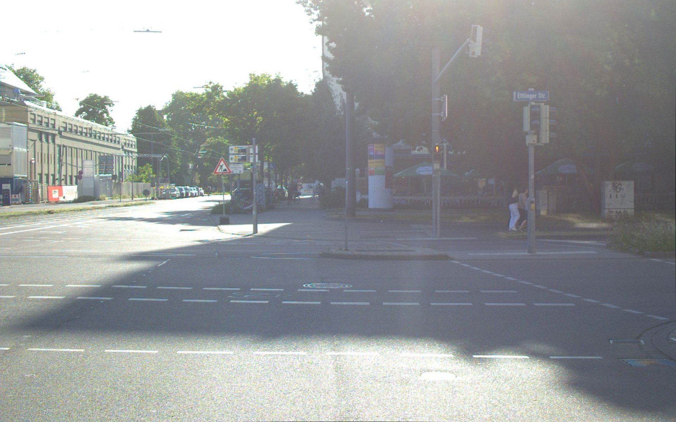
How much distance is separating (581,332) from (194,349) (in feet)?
15.0

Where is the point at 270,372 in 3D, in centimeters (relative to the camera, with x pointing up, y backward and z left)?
(-141, -1033, 56)

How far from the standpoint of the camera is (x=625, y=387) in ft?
32.5

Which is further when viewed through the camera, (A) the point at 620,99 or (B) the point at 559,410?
(A) the point at 620,99

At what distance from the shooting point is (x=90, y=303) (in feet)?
51.9

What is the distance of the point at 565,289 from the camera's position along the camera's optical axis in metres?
18.8

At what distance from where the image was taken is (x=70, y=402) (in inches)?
345

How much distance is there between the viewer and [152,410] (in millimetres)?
8575

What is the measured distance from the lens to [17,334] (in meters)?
12.6

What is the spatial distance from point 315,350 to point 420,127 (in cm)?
3508

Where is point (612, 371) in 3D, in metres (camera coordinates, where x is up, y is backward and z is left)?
(-1.46, -10.76, -2.47)

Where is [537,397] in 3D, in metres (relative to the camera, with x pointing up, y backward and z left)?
(-1.47, -9.35, -1.56)

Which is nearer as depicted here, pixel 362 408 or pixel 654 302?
pixel 362 408

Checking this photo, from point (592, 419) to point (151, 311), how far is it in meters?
7.93

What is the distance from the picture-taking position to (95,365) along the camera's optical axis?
10571mm

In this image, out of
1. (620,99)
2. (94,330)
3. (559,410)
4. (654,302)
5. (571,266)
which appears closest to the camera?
(559,410)

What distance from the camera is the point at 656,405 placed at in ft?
29.8

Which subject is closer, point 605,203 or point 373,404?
point 373,404

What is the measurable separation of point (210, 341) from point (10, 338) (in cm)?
202

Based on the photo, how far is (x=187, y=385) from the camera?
954 cm

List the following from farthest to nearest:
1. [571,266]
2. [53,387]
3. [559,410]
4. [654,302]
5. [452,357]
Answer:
[571,266] > [654,302] > [452,357] > [53,387] > [559,410]

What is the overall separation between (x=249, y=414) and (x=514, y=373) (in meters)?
3.04

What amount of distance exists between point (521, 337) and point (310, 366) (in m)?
3.23
